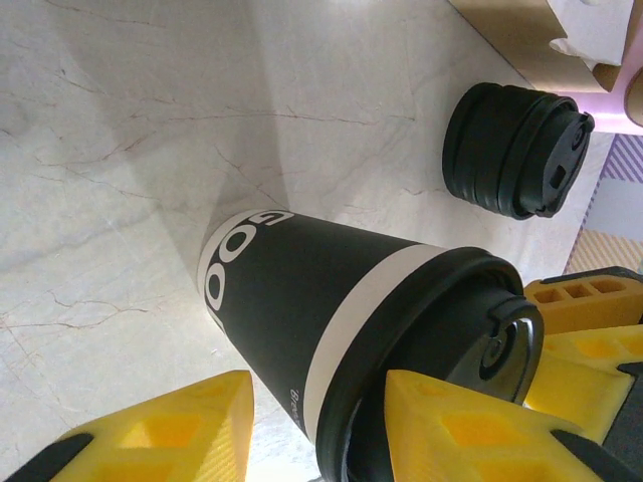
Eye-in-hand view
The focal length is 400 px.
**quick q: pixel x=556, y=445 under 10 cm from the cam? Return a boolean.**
true

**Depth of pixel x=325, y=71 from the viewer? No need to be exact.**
about 20 cm

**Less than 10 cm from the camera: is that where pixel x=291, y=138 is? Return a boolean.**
false

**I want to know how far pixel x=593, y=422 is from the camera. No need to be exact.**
about 12 cm

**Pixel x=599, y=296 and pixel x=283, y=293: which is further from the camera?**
pixel x=599, y=296

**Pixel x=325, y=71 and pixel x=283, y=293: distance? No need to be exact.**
about 12 cm

